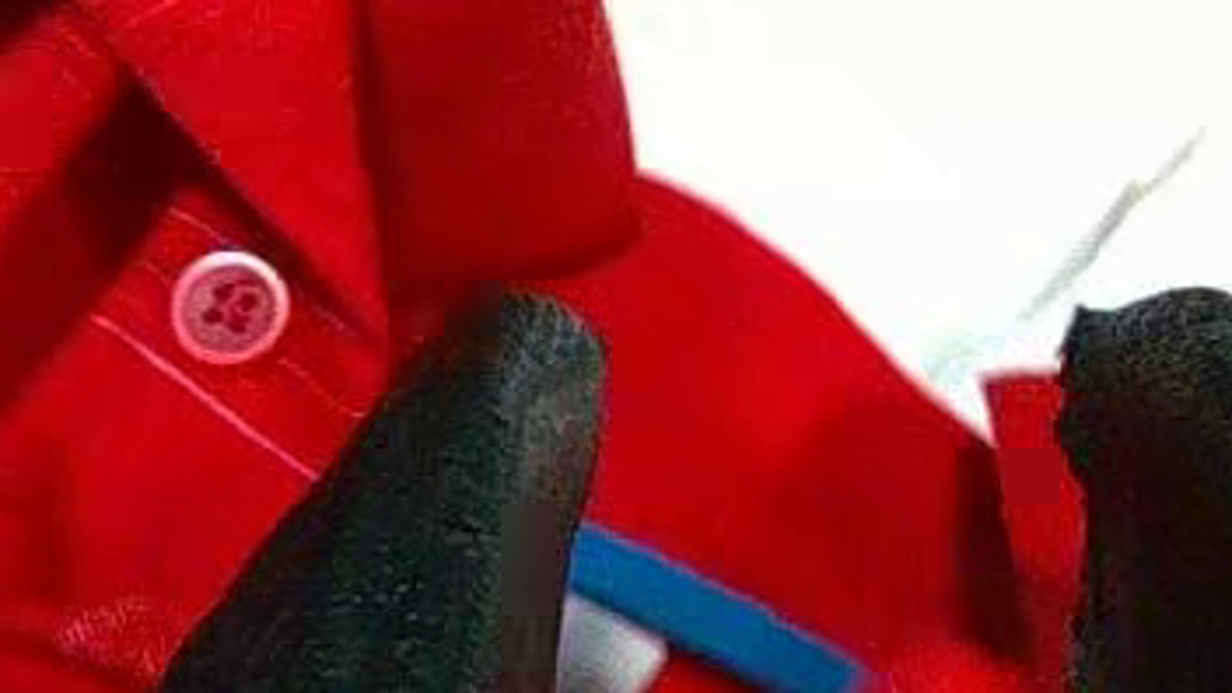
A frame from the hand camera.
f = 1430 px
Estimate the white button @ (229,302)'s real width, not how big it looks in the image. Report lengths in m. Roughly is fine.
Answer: About 0.01 m across.
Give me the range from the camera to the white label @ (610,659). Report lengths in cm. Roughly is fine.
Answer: That's 14 cm.
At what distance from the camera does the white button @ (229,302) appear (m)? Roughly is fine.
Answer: Depth: 0.15 m.
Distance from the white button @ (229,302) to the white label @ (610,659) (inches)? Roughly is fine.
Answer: Approximately 2 in.
